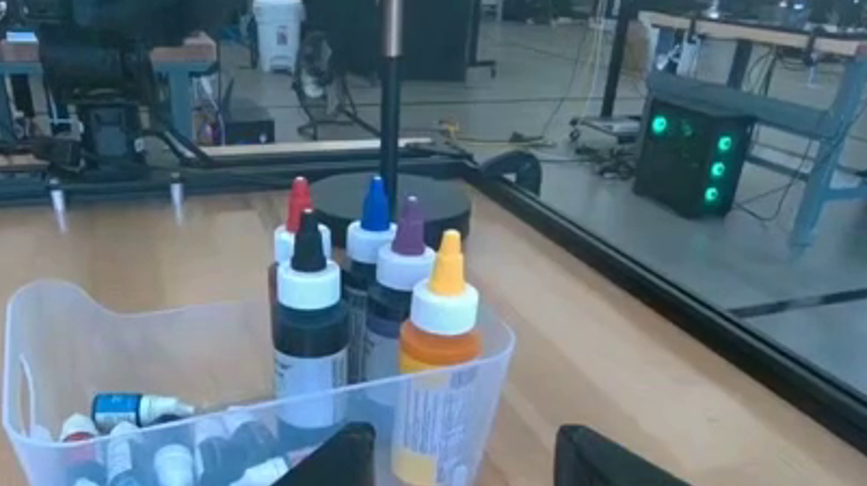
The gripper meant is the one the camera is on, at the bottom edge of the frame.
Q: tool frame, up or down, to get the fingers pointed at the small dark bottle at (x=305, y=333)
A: down
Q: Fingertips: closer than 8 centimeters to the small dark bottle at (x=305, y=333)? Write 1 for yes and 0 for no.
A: 0
